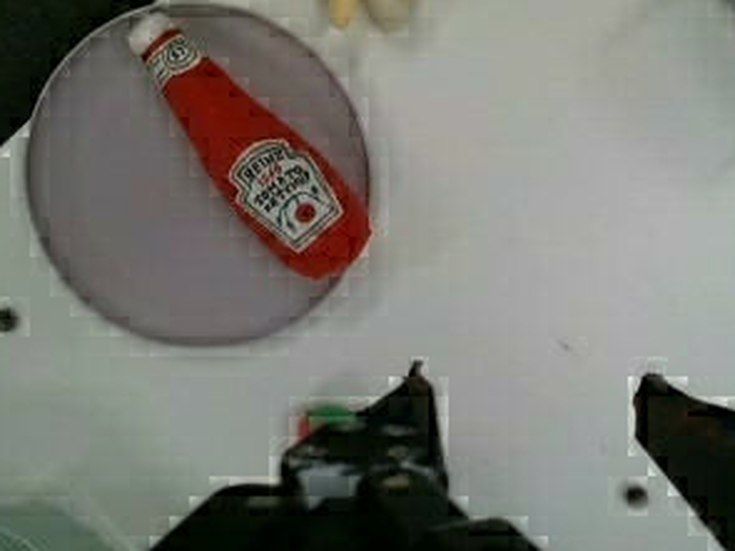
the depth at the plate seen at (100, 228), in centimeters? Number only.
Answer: 52.1
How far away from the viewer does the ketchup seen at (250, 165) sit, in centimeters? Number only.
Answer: 46.8
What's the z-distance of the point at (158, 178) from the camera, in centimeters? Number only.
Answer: 52.3
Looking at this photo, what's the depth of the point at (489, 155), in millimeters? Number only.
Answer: 540
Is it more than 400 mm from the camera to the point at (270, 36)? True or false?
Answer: True.
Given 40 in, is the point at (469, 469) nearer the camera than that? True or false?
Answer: True.
